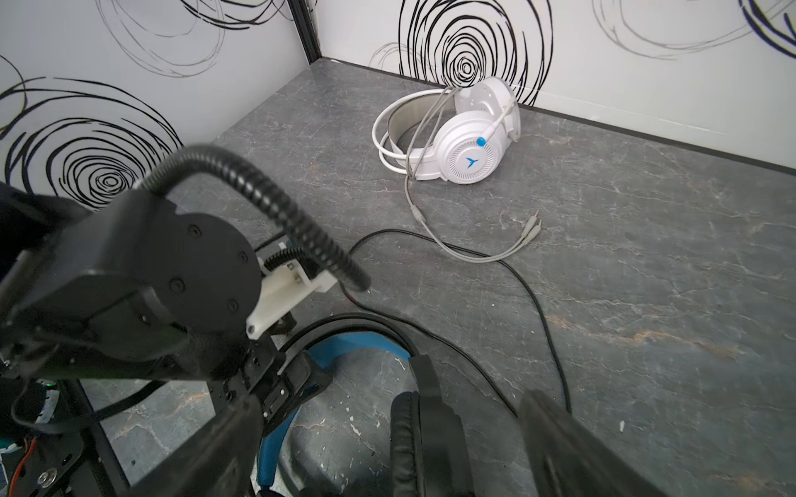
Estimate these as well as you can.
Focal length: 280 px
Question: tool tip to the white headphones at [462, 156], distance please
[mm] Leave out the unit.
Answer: 331

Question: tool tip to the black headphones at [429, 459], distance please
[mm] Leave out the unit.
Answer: 117

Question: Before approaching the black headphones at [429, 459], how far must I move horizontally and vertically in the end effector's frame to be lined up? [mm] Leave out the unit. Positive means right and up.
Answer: [28, -107]

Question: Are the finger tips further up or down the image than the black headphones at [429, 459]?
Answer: up

